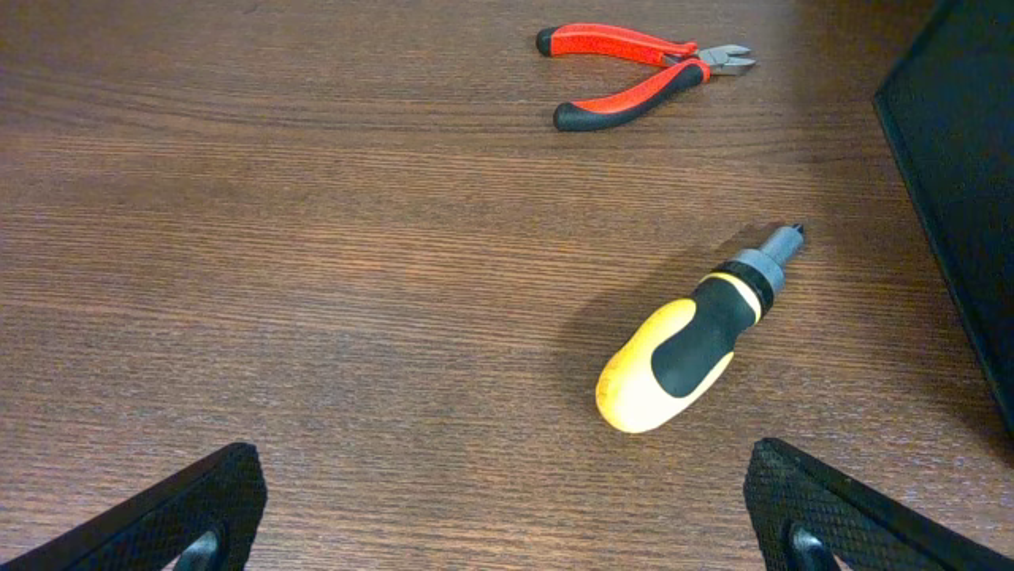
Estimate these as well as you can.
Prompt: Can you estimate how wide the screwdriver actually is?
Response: 24 mm

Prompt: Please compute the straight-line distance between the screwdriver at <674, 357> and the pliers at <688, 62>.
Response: 164 mm

